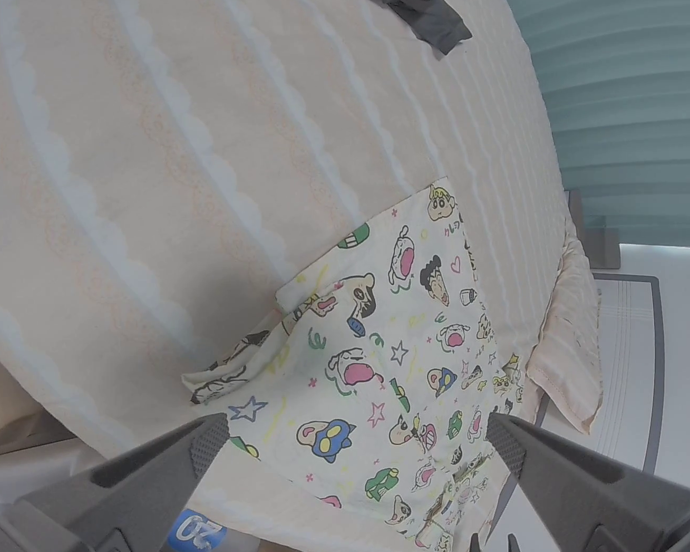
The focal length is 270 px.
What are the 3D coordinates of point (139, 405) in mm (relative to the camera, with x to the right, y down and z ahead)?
(-121, 74, 127)

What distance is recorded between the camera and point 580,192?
1226 millimetres

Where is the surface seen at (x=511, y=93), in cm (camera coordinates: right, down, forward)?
(40.2, -45.4, 52.7)

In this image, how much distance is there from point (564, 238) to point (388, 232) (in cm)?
105.0

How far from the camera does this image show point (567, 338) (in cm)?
64.1

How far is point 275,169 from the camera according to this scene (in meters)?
0.180

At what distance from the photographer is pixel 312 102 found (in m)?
0.194

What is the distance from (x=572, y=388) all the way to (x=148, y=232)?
3.294ft

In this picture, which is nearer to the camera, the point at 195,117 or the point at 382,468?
the point at 195,117

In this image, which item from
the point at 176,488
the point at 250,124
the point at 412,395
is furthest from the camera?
the point at 412,395

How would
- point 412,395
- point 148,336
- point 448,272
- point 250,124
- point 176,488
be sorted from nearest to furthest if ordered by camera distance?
point 176,488 < point 148,336 < point 250,124 < point 412,395 < point 448,272

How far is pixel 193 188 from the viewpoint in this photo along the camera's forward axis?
14.7 cm

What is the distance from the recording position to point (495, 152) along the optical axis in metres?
0.421

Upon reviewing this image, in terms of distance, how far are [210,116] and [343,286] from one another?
0.153m

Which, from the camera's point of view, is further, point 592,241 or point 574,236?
point 592,241

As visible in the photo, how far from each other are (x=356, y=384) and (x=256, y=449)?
0.093 m

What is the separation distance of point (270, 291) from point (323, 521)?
234mm

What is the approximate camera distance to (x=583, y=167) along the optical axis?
3.623 ft

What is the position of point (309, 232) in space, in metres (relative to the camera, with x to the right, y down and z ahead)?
(-0.026, -0.032, 0.198)

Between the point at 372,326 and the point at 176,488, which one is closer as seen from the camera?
the point at 176,488

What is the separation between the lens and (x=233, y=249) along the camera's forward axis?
164mm

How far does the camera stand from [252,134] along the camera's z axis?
0.168 meters

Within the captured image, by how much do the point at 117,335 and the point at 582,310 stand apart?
1.147 metres
